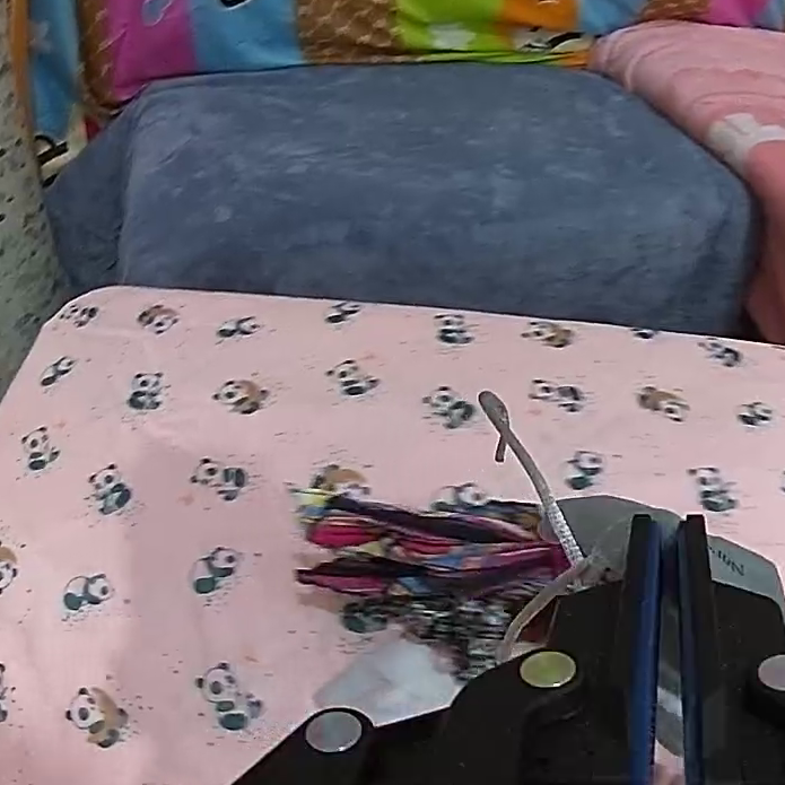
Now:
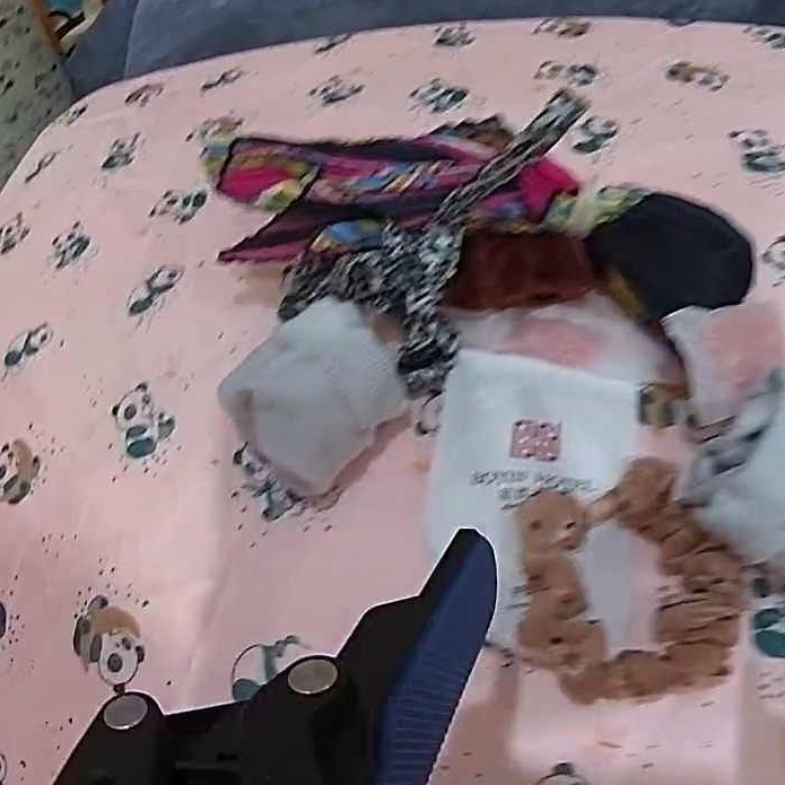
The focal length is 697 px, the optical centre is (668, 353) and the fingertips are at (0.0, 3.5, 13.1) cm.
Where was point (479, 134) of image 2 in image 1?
[518, 515]
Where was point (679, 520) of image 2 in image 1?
out of view
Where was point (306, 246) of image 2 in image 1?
[381, 588]
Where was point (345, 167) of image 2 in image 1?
[420, 541]
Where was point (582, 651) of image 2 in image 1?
out of view
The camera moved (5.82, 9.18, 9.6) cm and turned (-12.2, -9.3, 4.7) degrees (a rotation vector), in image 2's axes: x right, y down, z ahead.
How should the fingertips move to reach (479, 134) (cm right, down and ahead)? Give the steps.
In image 1: (518, 515)
Lens distortion: too large to triangulate
Depth ≈ 23.4 cm
Right of the camera ≈ -6.8 cm
Down from the camera ≈ -7.8 cm
Offset = (right, down, depth) − fingertips = (-6.8, -7.8, 23.4) − (0.0, 3.5, 13.1) = (-6.8, -11.3, 10.3) cm
Would the fingertips close on that exact spot? no
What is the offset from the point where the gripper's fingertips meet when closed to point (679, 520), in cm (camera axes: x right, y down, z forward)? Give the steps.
In image 1: out of view, so can't triangulate
Depth ≈ 21.2 cm
Right of the camera = (x − centre x) × depth / focal length = (679 − 668) × 21.2 / 697 = 0.3 cm
Down from the camera = (y − centre y) × depth / focal length = (520 − 353) × 21.2 / 697 = 5.1 cm
Offset = (right, down, depth) − fingertips = (0.3, 5.1, 21.2) − (0.0, 3.5, 13.1) = (0.3, 1.6, 8.1) cm
Would the fingertips close on that exact spot? no
